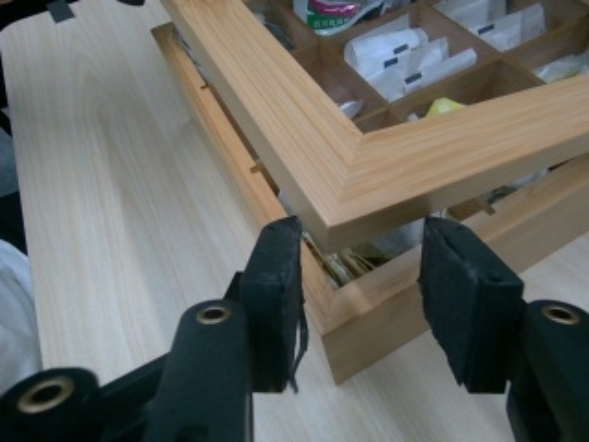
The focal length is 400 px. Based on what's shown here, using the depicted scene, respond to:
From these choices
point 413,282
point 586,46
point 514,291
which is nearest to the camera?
point 514,291

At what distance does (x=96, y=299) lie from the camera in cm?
24.1

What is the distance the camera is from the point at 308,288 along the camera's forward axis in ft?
0.468

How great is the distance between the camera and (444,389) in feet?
0.599

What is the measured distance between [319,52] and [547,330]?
204mm

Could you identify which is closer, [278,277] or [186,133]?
[278,277]

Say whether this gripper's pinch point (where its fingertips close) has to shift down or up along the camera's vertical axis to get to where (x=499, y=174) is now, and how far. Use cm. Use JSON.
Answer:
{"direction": "up", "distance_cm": 1.8}

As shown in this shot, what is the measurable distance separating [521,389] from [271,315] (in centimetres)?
4.4

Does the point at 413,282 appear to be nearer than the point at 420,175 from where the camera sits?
No

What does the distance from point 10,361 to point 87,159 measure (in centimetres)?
14.8

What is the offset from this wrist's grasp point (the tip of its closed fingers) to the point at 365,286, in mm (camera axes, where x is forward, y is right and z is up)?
(27, 7, -16)

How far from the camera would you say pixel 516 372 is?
66mm

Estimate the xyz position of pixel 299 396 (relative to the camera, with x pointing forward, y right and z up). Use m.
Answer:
(0.192, 0.003, -0.084)

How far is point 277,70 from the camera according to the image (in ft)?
0.422

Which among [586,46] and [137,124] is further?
[137,124]

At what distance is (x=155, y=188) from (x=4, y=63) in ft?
0.837

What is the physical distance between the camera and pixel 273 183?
0.174m

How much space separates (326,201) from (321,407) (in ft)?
0.456

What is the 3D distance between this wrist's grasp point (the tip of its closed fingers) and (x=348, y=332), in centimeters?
4.4

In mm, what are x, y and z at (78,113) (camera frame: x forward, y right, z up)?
(345, -178, 89)

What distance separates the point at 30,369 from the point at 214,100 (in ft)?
0.586

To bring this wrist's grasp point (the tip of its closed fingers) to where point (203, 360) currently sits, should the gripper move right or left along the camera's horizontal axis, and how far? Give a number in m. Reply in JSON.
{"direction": "left", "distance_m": 0.031}

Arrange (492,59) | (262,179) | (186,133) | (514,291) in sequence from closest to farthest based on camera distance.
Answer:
(514,291) → (262,179) → (492,59) → (186,133)

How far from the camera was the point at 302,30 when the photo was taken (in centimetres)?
23.7

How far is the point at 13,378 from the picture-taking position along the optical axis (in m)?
0.224

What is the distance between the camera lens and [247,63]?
0.135m

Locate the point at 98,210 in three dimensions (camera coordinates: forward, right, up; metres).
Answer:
(0.279, -0.131, 0.007)
